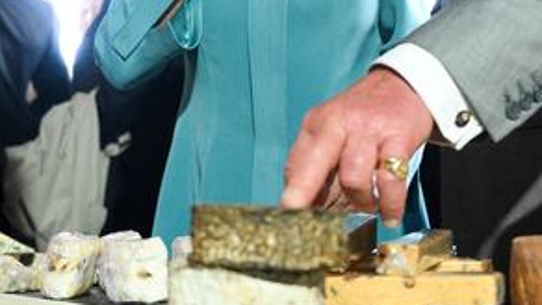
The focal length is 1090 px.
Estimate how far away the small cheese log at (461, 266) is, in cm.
125.5
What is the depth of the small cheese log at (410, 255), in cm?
124.8
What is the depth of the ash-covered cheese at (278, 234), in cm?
118.1
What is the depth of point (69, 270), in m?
1.703
